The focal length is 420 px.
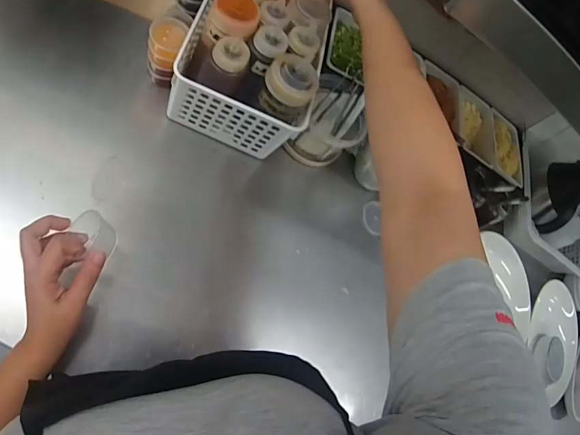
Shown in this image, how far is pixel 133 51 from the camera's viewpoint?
1.747ft

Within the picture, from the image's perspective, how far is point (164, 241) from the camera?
487 mm

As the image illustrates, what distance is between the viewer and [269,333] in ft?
1.709

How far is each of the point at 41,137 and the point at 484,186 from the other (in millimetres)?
704

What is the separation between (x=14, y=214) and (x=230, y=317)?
0.289 m

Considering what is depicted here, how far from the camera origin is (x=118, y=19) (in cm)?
54.1

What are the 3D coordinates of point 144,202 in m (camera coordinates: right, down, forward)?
(-0.175, -0.018, 0.482)

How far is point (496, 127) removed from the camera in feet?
2.344

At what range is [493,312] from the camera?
236mm

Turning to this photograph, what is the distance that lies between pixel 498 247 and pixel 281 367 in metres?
0.548

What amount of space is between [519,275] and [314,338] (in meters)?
0.440

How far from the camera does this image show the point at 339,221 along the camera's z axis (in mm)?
624

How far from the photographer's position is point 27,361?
303 mm

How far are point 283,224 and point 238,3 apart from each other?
0.295 m

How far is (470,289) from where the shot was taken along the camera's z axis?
247 mm

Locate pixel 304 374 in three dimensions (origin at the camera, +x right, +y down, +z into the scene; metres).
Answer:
(0.015, 0.108, 0.280)

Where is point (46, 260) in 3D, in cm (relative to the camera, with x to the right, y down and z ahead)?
(-20.5, 4.2, 31.5)
